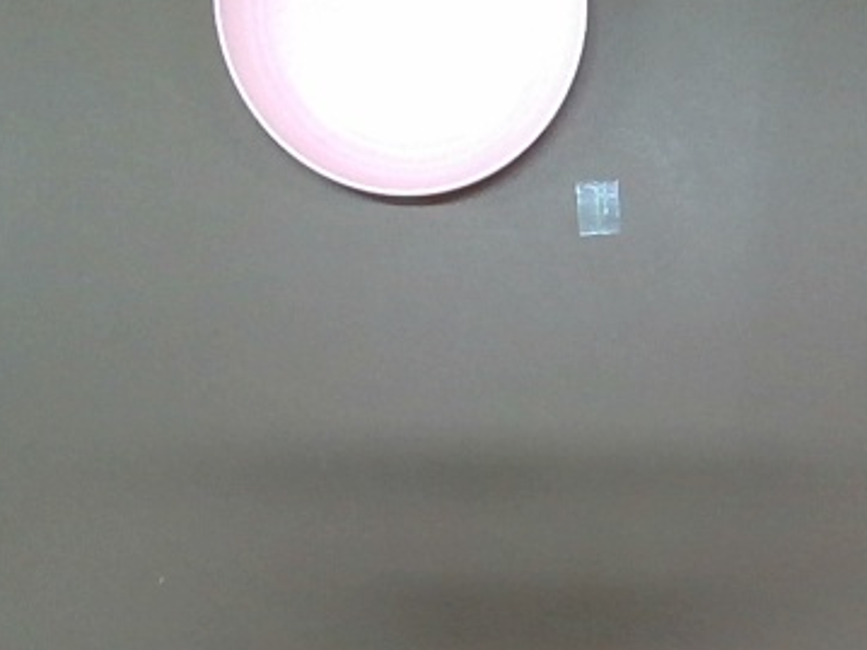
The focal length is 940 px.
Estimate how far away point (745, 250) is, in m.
0.54
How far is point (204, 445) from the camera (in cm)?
56.1
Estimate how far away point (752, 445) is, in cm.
56.4
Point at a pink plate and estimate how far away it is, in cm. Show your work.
Position in the image: (402, 30)
Opposite edges: (218, 37), (585, 37)
Apparent size = 585 - 218 = 367 px
Real size ≈ 19.6 cm
Depth = focal length * real size / apparent size = 940 * 19.6 / 367 = 50.2 cm
